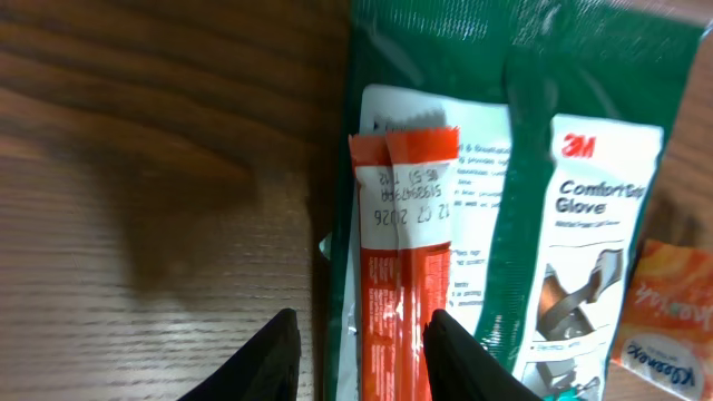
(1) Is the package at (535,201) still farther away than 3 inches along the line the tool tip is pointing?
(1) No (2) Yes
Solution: (1) No
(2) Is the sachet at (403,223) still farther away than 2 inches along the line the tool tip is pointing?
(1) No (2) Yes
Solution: (1) No
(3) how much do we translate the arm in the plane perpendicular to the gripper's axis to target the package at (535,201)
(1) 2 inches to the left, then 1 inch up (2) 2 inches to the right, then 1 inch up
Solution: (2) 2 inches to the right, then 1 inch up
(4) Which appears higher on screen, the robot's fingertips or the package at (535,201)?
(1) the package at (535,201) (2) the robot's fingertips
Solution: (1) the package at (535,201)
